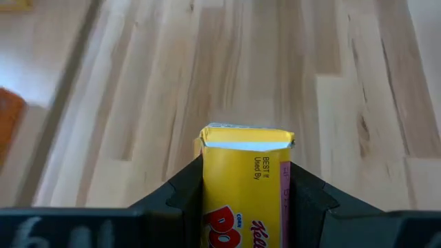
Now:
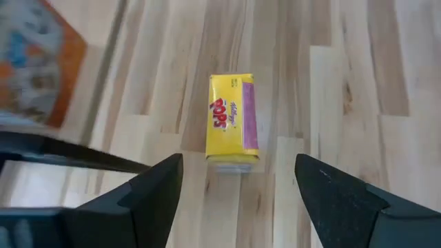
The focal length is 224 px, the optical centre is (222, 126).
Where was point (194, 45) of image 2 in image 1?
[185, 77]
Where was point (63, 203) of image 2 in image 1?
out of view
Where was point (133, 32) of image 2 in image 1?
[118, 64]
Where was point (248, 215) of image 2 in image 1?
out of view
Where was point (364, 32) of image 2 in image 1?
[378, 57]
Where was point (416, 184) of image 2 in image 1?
out of view
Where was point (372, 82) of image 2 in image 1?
[393, 116]
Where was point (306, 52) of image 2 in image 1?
[311, 81]
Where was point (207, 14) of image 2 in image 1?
[199, 42]
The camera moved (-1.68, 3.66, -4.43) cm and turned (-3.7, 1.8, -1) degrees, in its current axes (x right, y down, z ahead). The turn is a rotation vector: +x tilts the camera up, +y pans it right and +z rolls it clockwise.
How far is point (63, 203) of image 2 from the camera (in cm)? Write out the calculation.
In image 1: out of view, so can't triangulate
Estimated depth: about 28.5 cm
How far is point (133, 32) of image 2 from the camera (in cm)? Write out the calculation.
In image 1: (118, 64)
Lens distortion: small
Corrected for the turn = (118, 64) rotated by (3.7, -1.8, 1) degrees = (108, 45)
Parallax in x = 108 - 133 = -25 px
Pixels from centre = 108 - 222 = -114 px
Depth = (focal length * move right - pixels from centre * move ahead) / parallax = (224 * (-1.68) - (-114) * (-4.43)) / (-25) = (-376.32 - 505.02) / (-25) = -881.34 / (-25) = 35.3 cm
